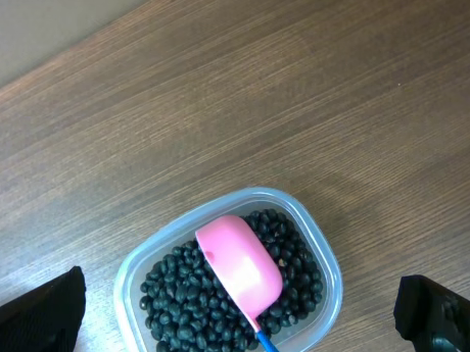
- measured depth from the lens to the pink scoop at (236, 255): 22 cm
